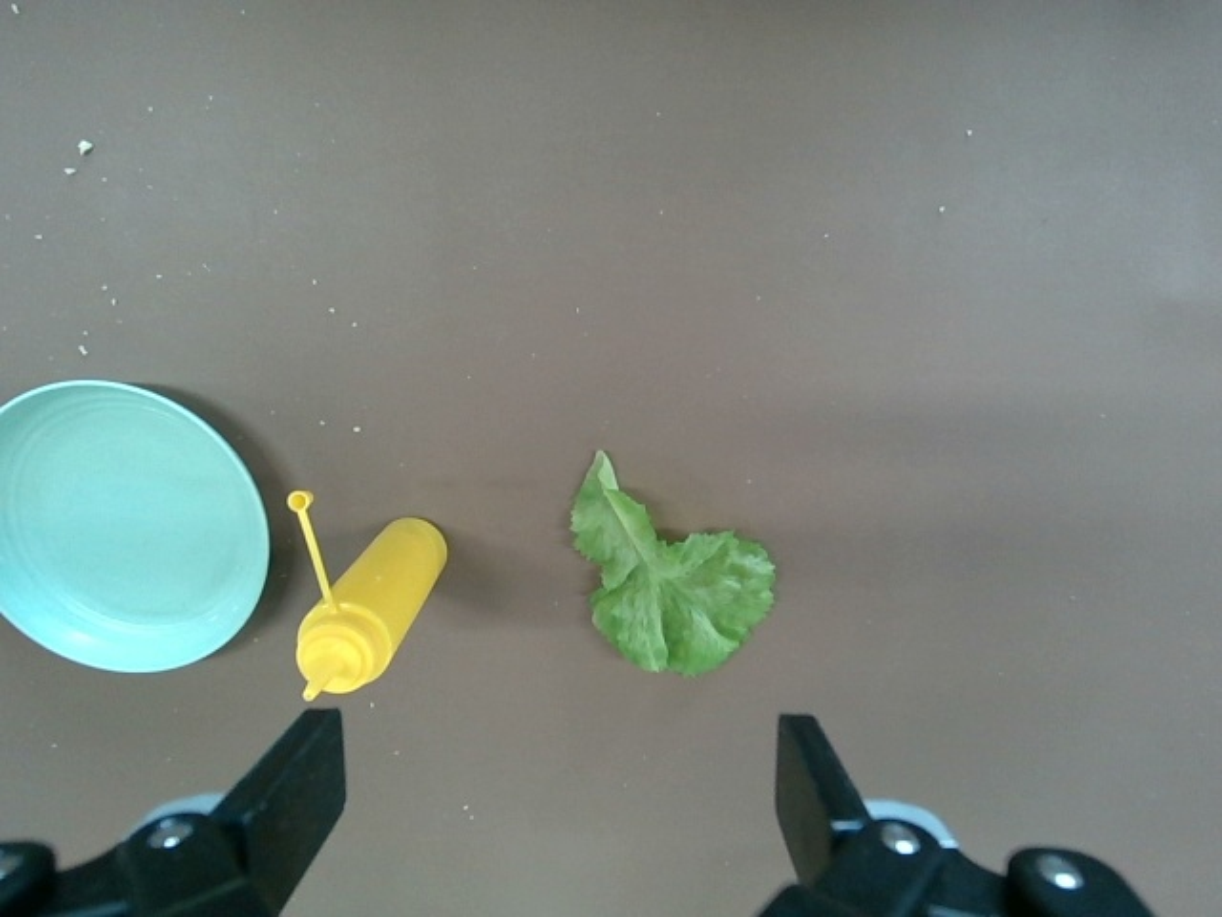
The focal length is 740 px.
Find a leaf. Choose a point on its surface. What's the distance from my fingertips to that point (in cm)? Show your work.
Where the fingertips would meet: pixel (567, 730), depth ≈ 16.4 cm
Leaf: pixel (676, 606), depth ≈ 50.4 cm
Forward = object depth − fingertip depth = 50.4 − 16.4 = 34.0 cm
Right of the fingertips ≈ 5.2 cm
Down from the fingertips ≈ 3.9 cm
Straight-line distance = √(forward² + right² + down²) = √(34.0² + 5.2² + 3.9²) = 34.6 cm
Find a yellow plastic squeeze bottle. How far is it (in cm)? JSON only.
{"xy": [350, 635], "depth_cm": 35.5}
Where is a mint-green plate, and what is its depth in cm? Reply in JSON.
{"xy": [134, 520], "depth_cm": 49.2}
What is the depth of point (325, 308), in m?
0.465
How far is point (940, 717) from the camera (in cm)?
53.7
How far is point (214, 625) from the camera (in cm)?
49.7
